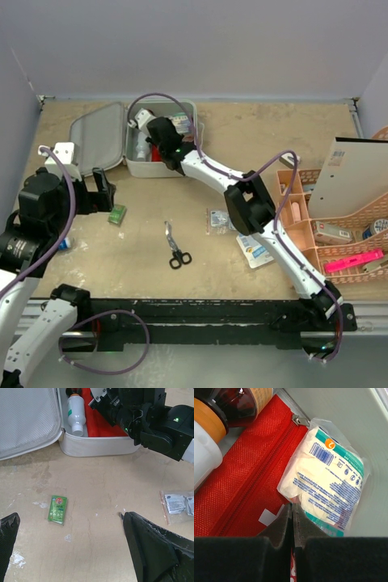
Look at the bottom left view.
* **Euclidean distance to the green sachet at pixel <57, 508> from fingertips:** 0.24 m
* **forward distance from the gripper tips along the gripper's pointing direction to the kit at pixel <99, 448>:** 0.27 m
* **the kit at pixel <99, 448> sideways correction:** right 0.05 m
